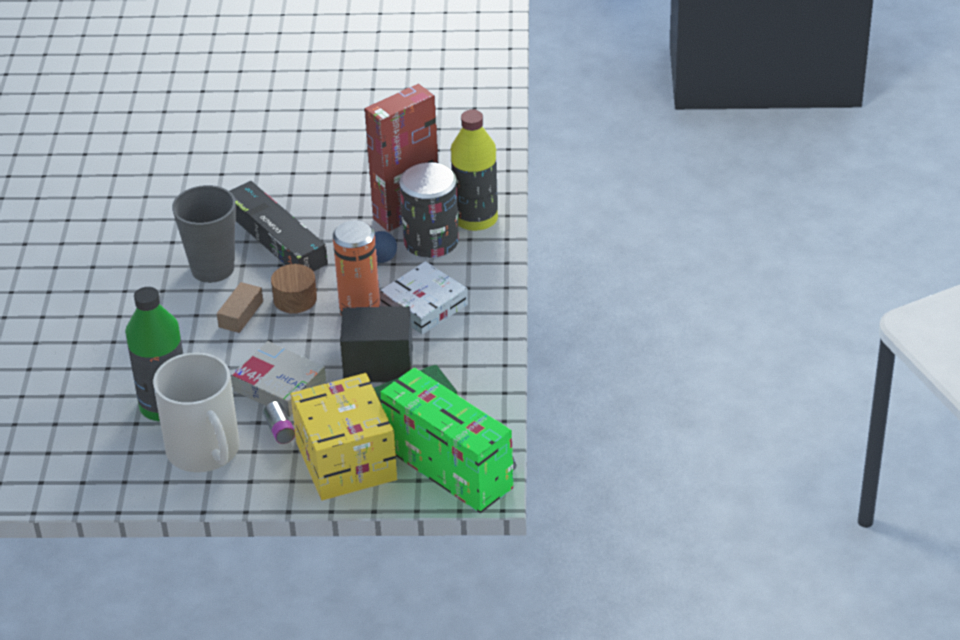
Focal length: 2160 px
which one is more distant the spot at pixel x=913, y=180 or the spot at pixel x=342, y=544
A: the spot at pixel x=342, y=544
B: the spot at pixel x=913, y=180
B
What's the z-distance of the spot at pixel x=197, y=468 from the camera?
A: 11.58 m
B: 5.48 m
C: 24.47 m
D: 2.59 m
D
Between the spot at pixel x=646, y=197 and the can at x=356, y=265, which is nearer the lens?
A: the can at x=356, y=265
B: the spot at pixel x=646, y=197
A
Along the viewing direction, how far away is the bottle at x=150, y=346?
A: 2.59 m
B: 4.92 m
A
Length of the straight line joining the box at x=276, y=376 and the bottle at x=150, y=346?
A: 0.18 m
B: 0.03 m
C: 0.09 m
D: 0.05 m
A
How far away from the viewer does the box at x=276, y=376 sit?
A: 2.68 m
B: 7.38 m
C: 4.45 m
A
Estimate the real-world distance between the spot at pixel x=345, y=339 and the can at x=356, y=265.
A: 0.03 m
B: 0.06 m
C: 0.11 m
C
